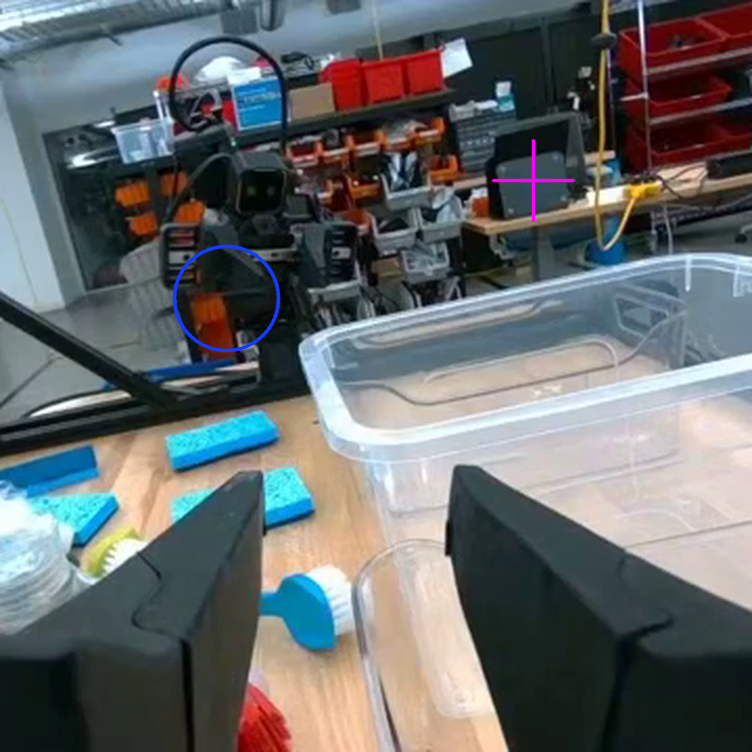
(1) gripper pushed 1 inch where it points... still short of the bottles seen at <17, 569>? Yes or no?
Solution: Yes
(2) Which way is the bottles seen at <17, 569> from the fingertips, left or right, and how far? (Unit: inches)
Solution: Around 3.6 inches to the left.
